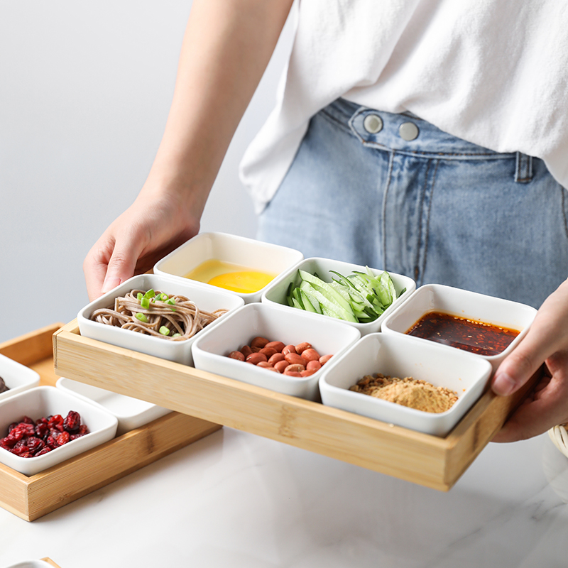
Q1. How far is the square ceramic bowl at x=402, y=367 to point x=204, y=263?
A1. 228 mm

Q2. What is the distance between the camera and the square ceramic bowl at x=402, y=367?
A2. 714 mm

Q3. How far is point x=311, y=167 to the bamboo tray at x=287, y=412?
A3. 368 mm

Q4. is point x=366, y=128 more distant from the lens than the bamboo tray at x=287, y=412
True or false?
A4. true

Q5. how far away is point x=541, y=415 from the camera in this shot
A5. 700 mm

